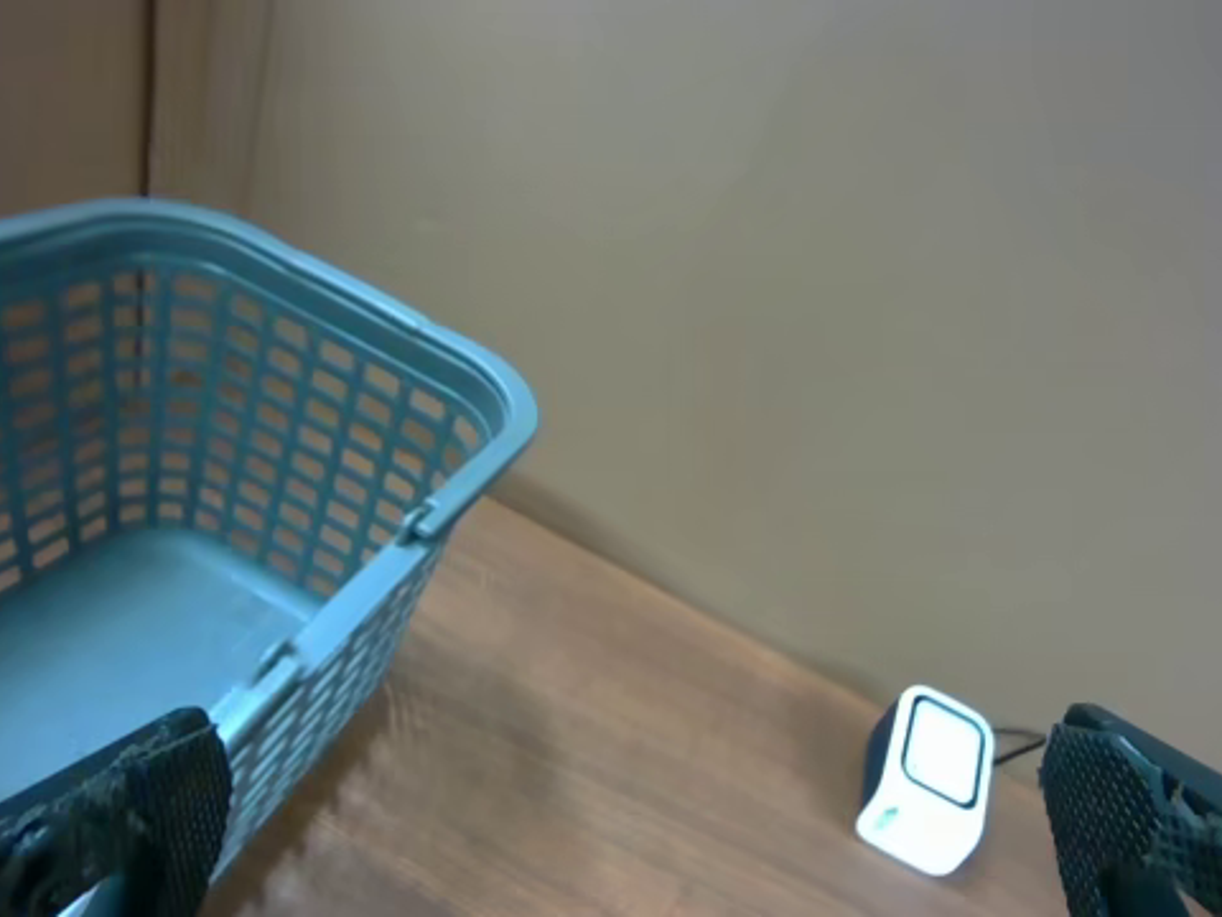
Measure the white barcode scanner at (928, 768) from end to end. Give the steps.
Real span ≈ 14.2 cm
Edge pixels: (914, 867), (939, 693)
Apparent span = √((939 − 914)² + (867 − 693)²) = 176 px
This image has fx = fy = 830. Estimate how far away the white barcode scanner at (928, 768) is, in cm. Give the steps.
Distance from the camera = focal length × real span / apparent span = 830 × 14.2 / 176 = 67.0 cm
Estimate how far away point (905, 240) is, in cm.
61.2
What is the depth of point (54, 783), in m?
0.073
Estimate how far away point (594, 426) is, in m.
0.771
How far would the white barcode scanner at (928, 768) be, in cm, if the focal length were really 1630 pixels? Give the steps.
Distance from the camera = focal length × real span / apparent span = 1630 × 14.2 / 176 = 131.5 cm
